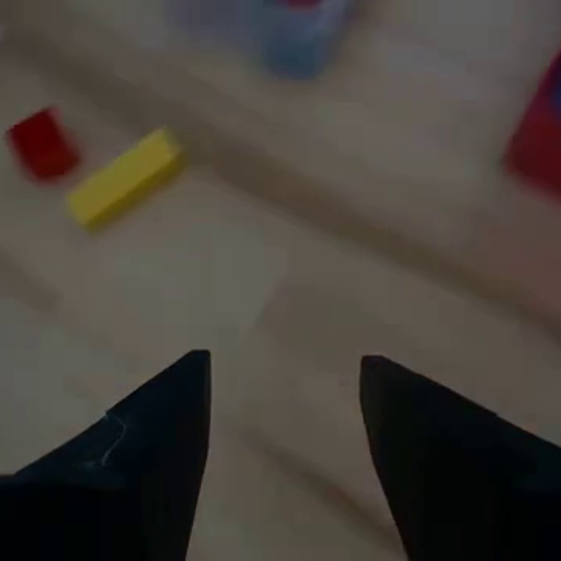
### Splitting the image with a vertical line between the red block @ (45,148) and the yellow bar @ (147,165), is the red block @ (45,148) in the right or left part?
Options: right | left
left

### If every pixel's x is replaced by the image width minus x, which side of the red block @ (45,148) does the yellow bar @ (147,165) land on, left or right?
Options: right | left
left

